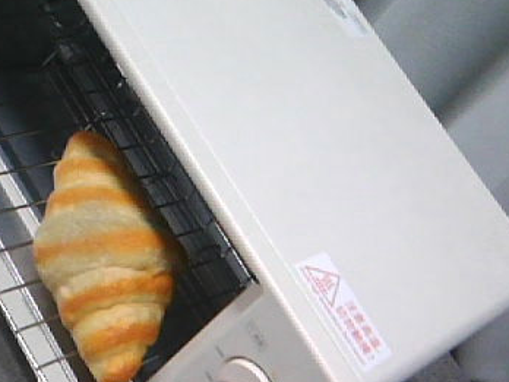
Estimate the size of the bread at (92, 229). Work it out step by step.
Real span: about 11.8 cm
Edge pixels: (58, 162), (152, 343)
Apparent span = sqrt((152 - 58)^2 + (343 - 162)^2) = 204 px
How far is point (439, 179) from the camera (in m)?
0.435
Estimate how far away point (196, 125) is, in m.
0.332
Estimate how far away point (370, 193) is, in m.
0.387
